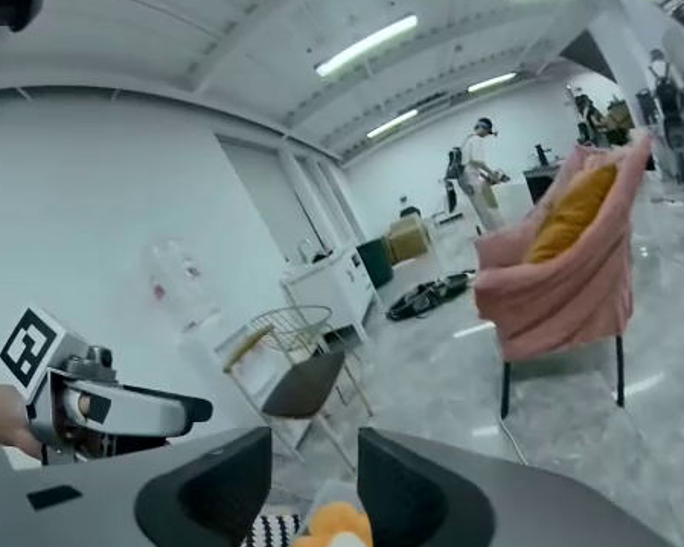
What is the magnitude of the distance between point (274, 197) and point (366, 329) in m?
2.09

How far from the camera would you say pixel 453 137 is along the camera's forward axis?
493.9 centimetres

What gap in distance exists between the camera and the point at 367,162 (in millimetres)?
5539

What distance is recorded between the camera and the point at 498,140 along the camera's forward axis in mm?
4493

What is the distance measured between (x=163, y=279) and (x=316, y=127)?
444.1 cm

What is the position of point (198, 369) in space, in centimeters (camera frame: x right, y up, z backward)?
(-73.9, -48.0, -98.0)

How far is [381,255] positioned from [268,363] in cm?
249.2

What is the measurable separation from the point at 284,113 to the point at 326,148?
185.6 centimetres

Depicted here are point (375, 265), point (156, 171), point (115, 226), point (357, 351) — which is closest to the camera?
point (115, 226)

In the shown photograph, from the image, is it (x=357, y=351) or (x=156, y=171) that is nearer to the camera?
(x=156, y=171)

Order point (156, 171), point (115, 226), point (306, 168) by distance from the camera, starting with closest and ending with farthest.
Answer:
1. point (115, 226)
2. point (156, 171)
3. point (306, 168)

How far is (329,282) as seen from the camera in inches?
77.56

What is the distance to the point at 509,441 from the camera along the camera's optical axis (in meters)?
0.65

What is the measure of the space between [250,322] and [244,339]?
0.12 meters

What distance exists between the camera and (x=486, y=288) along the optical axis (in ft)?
2.29

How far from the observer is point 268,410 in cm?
84.2

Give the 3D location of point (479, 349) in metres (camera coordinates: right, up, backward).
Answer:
(0.831, -0.423, -1.244)

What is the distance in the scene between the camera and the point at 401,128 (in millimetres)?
5158

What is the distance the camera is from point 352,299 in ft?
6.90

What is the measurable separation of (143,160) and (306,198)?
265.3 cm

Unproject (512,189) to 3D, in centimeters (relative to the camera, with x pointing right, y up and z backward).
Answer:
(276.3, 143.1, -337.6)

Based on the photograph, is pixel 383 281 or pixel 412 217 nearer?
pixel 383 281

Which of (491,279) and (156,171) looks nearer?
(491,279)
